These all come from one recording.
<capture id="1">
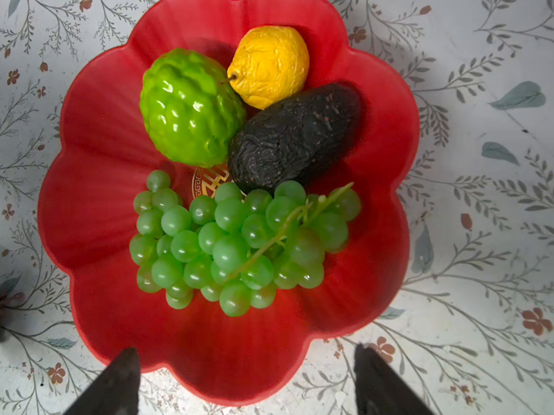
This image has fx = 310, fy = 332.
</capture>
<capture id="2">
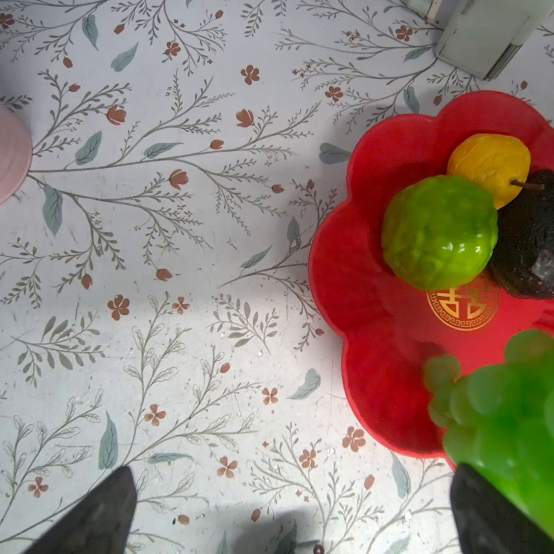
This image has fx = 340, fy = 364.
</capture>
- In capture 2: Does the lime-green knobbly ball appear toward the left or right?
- right
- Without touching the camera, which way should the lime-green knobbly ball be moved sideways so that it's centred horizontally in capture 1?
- right
